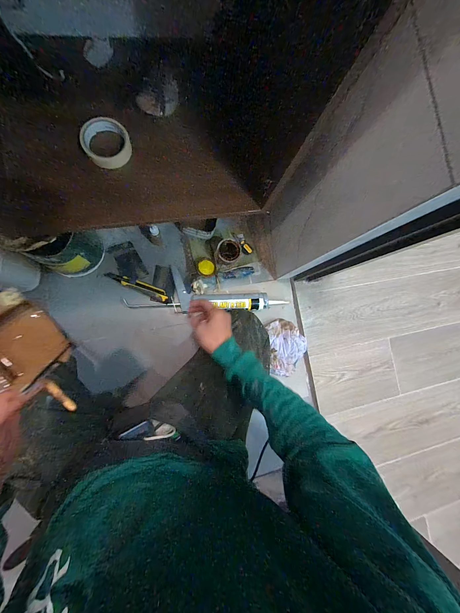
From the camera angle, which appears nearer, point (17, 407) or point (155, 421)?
point (17, 407)

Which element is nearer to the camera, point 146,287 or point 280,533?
point 280,533

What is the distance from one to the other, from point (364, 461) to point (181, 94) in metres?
0.78

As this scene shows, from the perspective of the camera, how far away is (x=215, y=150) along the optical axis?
619 mm

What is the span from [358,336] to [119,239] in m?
0.85

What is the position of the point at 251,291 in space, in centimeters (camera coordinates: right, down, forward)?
(7.2, -5.1, 80.5)

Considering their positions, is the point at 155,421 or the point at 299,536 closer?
the point at 299,536

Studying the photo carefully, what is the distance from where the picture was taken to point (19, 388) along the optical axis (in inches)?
8.87

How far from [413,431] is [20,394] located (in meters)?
1.09

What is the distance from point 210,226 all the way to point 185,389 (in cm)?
48.2

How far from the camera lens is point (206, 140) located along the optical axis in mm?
604

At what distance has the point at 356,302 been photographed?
2.794 feet

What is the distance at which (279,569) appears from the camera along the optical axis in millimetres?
340

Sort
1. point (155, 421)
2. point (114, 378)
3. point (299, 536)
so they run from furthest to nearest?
point (114, 378), point (155, 421), point (299, 536)

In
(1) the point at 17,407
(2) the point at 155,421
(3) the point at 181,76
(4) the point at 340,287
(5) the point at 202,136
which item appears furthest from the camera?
(4) the point at 340,287

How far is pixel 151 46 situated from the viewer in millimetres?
482

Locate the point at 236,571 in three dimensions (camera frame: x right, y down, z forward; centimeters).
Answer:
(0.9, 37.9, 34.7)

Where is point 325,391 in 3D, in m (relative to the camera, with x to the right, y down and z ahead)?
(0.316, 0.284, 0.808)

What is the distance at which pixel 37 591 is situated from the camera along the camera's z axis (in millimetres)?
288

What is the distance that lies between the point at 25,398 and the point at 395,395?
1.01m

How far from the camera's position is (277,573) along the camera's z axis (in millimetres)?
338

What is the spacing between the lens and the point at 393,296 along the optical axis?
884 millimetres

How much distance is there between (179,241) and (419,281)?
0.89 metres
